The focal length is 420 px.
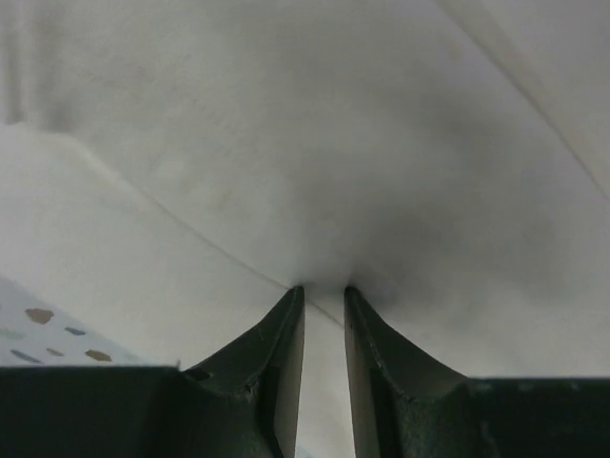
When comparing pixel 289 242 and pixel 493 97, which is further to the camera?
pixel 289 242

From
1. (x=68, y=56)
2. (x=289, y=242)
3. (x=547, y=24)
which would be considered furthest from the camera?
(x=289, y=242)

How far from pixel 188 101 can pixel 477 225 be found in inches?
3.37

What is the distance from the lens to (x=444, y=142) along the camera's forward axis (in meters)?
0.10

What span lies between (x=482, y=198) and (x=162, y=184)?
9.2 centimetres

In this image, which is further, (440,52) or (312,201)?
(312,201)

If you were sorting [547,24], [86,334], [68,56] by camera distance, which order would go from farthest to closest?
[86,334] > [68,56] > [547,24]

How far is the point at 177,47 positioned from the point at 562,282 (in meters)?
0.13

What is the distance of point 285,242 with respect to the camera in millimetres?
137

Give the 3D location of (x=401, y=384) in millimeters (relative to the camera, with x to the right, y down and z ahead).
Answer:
(16, 26, 68)

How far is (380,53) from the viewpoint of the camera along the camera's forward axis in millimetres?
90

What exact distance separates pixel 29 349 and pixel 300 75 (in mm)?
251

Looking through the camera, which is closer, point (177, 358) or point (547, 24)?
point (547, 24)

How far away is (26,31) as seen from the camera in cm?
10.0

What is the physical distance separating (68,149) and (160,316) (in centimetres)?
6.9

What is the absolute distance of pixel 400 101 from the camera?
3.81 inches

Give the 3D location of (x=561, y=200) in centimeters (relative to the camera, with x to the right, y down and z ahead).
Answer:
(6.7, -0.7, 10.5)

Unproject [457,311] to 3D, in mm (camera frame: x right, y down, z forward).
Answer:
(53, 29, 141)

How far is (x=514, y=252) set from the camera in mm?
120

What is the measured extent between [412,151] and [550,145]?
3.2cm

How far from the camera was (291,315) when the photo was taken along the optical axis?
11.3 cm

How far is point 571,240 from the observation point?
112 millimetres

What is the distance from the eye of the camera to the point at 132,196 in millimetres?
132
